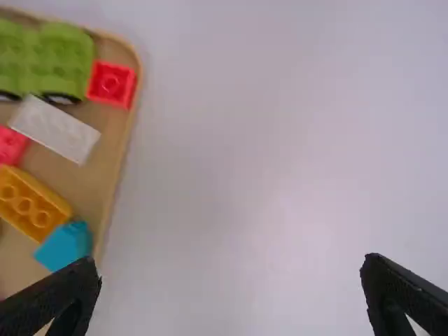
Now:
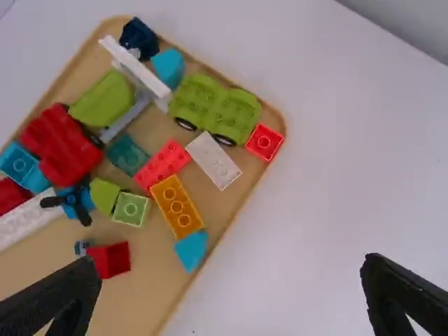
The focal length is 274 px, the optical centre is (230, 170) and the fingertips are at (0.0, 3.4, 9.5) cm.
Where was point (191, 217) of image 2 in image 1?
[49, 210]
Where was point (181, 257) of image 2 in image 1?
[47, 265]
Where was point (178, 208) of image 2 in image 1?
[27, 206]
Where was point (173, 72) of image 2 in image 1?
out of view
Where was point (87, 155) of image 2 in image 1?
out of view
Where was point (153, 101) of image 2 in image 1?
out of view
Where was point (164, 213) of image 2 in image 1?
[8, 220]
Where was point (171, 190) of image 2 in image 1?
[9, 187]
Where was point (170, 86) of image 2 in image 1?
out of view
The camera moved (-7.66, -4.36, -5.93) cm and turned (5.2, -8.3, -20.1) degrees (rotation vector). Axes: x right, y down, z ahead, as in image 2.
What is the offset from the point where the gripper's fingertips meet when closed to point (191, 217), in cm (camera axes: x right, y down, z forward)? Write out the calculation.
Match in image 1: (49, 210)
Lens distortion: small
With the camera's turn undone = (49, 210) rotated by (-5.2, 8.3, 20.1) degrees = (93, 177)
Parallax in x = 93 − 191 = -98 px
Pixels from centre = 93 − 230 = -137 px
Depth = (focal length × move right − pixels from centre × move ahead) ÷ parallax = (274 × (-7.66) − (-137) × (-5.93)) ÷ (-98) = (-2098.84 − 812.41) ÷ (-98) = -2911.25 ÷ (-98) = 29.7 cm
Right of the camera = (x − centre x) × depth ÷ focal length = (191 − 230) × 29.7 ÷ 274 = -4.2 cm
Down from the camera = (y − centre y) × depth ÷ focal length = (217 − 170) × 29.7 ÷ 274 = 5.1 cm
Offset = (right, down, depth) − fingertips = (-4.2, 5.1, 29.7) − (0.0, 3.4, 9.5) = (-4.2, 1.7, 20.2) cm
Between the fingers? no
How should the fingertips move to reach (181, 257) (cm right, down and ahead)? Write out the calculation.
Match in image 1: (47, 265)
Lens distortion: small
With the camera's turn undone = (47, 265) rotated by (-5.2, 8.3, 20.1) degrees = (72, 225)
Parallax in x = 72 − 181 = -109 px
Pixels from centre = 72 − 230 = -158 px
Depth = (focal length × move right − pixels from centre × move ahead) ÷ parallax = (274 × (-7.66) − (-158) × (-5.93)) ÷ (-109) = (-2098.84 − 936.94) ÷ (-109) = -3035.78 ÷ (-109) = 27.9 cm
Right of the camera = (x − centre x) × depth ÷ focal length = (181 − 230) × 27.9 ÷ 274 = -5.0 cm
Down from the camera = (y − centre y) × depth ÷ focal length = (257 − 170) × 27.9 ÷ 274 = 8.9 cm
Offset = (right, down, depth) − fingertips = (-5.0, 8.9, 27.9) − (0.0, 3.4, 9.5) = (-5.0, 5.5, 18.4) cm
Between the fingers? no
